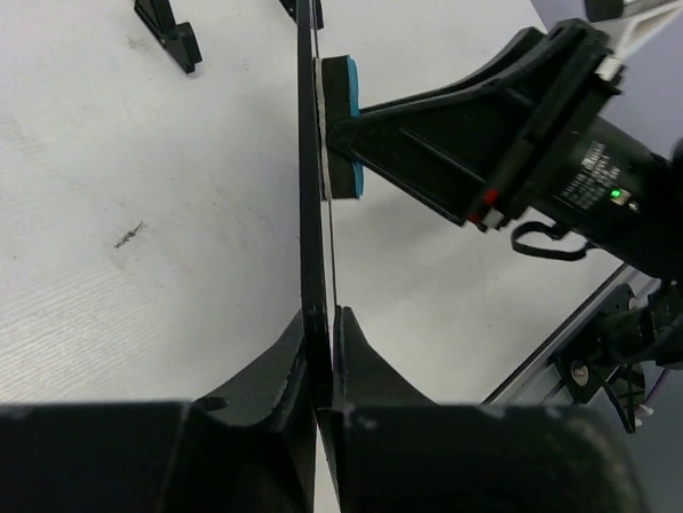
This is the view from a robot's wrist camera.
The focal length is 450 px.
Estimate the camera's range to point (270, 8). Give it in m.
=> approx. 0.462m
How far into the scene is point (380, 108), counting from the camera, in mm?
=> approx. 235mm
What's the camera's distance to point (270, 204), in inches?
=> approx. 15.8in
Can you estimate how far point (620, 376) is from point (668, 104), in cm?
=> approx. 42.9cm
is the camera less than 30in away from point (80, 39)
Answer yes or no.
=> yes
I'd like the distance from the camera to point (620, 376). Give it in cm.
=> approx. 54.8cm
